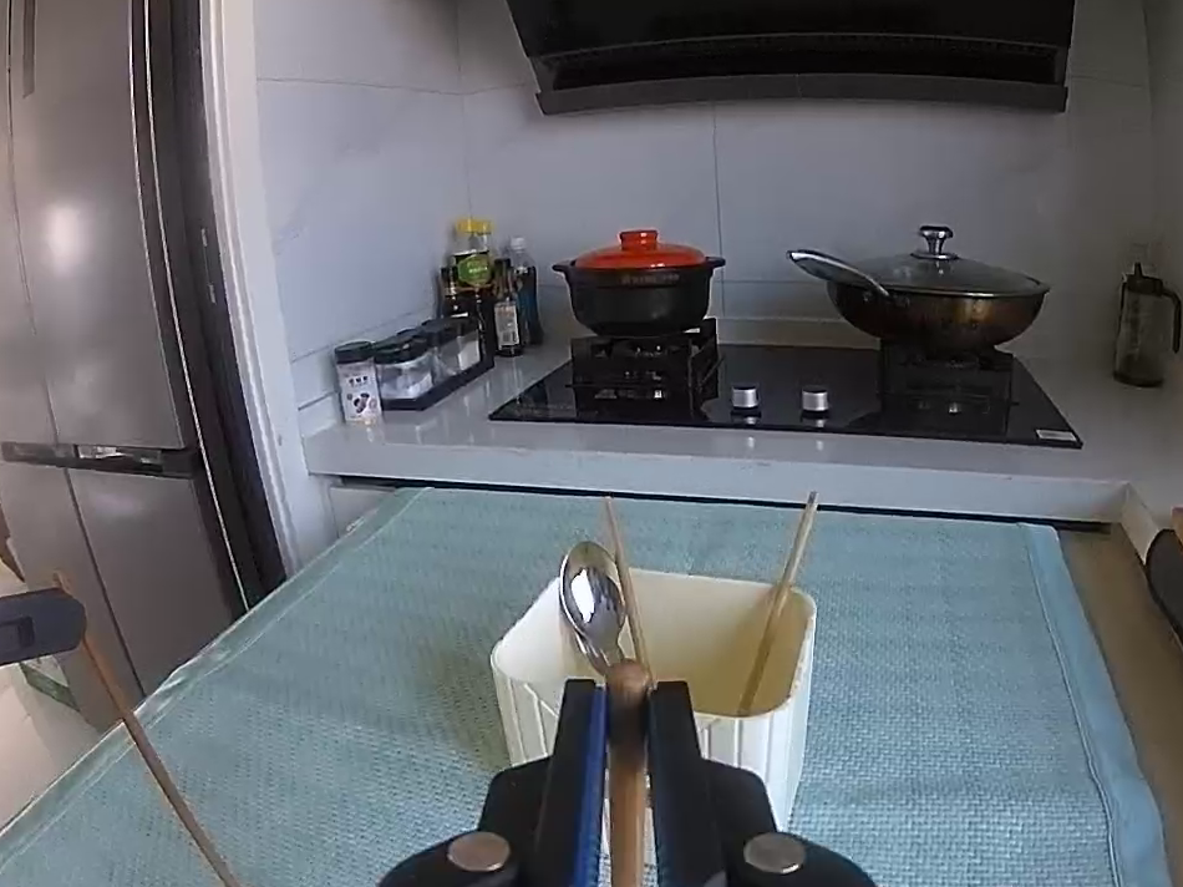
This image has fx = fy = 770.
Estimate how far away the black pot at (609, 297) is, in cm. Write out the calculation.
Actual size: about 19.6 cm
Opposite edges: (570, 299), (708, 294)
Apparent size = sqrt((708 - 570)^2 + (299 - 294)^2) = 138 px
Distance from the camera = focal length * actual size / apparent size = 770 * 19.6 / 138 = 109.4 cm
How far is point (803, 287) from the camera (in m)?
1.268
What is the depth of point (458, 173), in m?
1.312
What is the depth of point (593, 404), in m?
1.014
